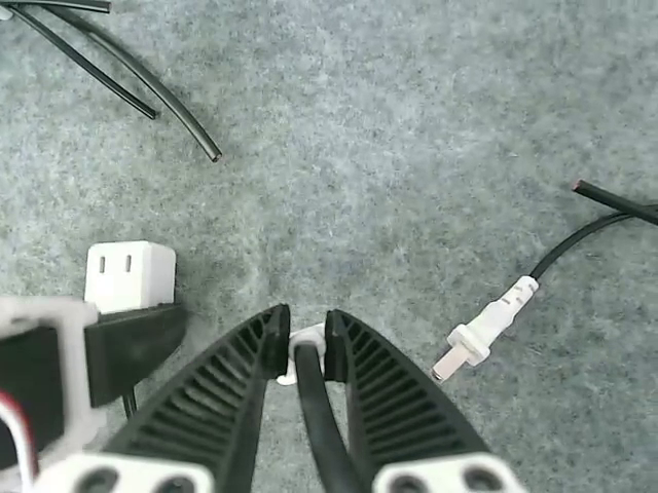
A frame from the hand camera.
**Question:** Which is nearer to the camera, would you say: the loose plug near (481, 333) or point (369, 30)?
**Answer:** the loose plug near (481, 333)

**Question:** Does point (204, 364) lie farther from the camera than point (407, 78)? (yes/no)
**Answer:** no

**Question:** Please report the distance between the lens and the bench near (412, 154).
**Answer:** 19.7cm

**Question:** What's the z-distance of point (627, 151) from the camera?
**Answer:** 18.8cm

**Question:** depth of point (516, 409)
**Answer:** 18.2cm

**Question:** How far are the bench near (412, 154) and the loose plug near (481, 333) from each other?
**Answer:** 7.8cm

**Question:** Please tell me the depth of point (336, 95) as seen from the camera.
**Answer:** 20.5cm

